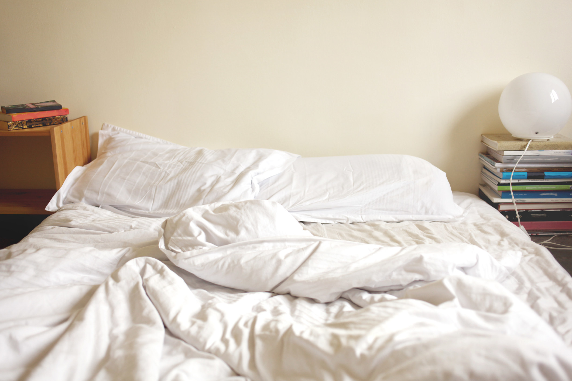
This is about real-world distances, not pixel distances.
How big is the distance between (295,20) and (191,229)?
1.21m

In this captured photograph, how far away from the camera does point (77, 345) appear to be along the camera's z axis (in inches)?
25.3

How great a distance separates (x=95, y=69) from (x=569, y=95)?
2.09 m

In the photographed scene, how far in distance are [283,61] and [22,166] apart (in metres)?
1.43

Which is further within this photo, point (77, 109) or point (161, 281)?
point (77, 109)

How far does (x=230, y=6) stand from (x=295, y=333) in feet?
5.18

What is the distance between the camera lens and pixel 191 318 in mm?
743

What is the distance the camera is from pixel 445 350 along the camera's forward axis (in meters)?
0.47

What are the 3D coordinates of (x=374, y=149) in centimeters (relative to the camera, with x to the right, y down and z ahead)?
(44, -20, 191)

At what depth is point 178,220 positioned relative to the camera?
101 cm

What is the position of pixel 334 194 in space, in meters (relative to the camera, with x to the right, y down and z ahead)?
(0.19, 0.02, 1.51)

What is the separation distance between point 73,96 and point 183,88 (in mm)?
538

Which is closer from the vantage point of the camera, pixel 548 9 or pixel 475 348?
pixel 475 348

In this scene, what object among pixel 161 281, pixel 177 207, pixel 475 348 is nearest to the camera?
pixel 475 348

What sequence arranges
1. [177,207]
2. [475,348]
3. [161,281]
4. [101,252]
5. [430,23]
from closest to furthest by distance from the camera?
[475,348]
[161,281]
[101,252]
[177,207]
[430,23]

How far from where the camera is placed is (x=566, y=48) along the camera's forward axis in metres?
1.75

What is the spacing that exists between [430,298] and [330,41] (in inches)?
54.7

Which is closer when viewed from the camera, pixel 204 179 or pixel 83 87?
pixel 204 179

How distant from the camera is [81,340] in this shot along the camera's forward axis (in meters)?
0.65

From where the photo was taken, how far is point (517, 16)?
1719mm

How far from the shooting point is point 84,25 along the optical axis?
70.4 inches

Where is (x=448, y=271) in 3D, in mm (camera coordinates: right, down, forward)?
(349, 173, 829)

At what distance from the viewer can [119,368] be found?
0.60 meters
